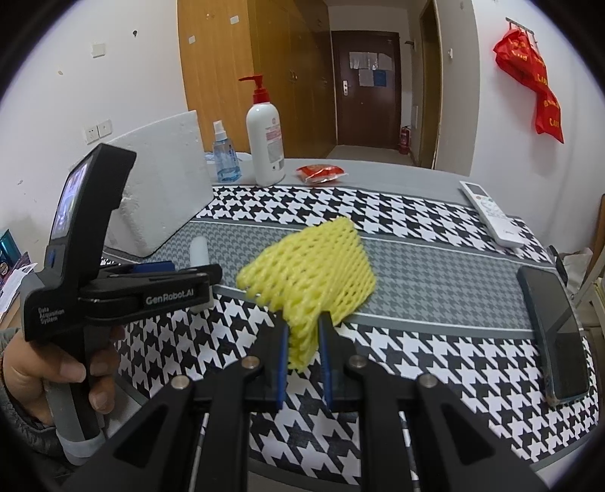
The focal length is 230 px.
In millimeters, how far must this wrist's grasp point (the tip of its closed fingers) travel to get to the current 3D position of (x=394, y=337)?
75

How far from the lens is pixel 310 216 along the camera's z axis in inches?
11.66

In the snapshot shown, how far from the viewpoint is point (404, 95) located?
8.544 ft

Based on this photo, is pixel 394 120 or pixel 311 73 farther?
pixel 394 120

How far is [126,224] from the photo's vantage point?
22.2 centimetres

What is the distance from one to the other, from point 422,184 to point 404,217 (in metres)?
0.140

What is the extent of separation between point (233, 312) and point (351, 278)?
0.339ft

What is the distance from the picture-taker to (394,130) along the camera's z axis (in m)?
3.041

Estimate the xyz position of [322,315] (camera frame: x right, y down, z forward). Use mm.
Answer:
(9, 28, 109)

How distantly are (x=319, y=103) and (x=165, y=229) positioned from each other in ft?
9.136

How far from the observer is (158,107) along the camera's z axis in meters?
1.039

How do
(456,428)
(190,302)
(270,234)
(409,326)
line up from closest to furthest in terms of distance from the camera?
1. (456,428)
2. (190,302)
3. (409,326)
4. (270,234)

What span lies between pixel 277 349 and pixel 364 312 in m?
0.107

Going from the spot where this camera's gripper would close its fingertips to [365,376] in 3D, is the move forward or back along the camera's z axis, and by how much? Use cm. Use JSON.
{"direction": "back", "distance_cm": 5.9}

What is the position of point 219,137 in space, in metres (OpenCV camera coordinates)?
(-0.159, -0.230, 0.381)

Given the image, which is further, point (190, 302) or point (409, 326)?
point (409, 326)

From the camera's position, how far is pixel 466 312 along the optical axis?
0.160 metres

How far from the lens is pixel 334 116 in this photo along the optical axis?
3145 mm

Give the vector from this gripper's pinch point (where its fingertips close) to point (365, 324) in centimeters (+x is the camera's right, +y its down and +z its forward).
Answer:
(4.7, 1.4, 3.8)

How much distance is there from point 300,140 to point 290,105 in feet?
1.296

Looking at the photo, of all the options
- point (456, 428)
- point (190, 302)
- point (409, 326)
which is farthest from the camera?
point (409, 326)

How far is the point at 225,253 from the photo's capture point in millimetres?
250

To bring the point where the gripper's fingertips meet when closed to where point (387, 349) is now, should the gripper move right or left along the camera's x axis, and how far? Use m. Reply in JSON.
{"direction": "right", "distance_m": 0.059}

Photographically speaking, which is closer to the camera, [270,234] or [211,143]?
[270,234]

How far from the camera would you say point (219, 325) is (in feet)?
0.578

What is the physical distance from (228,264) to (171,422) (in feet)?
0.648

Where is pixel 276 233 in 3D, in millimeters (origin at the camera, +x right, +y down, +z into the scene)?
(-31, -29, 271)
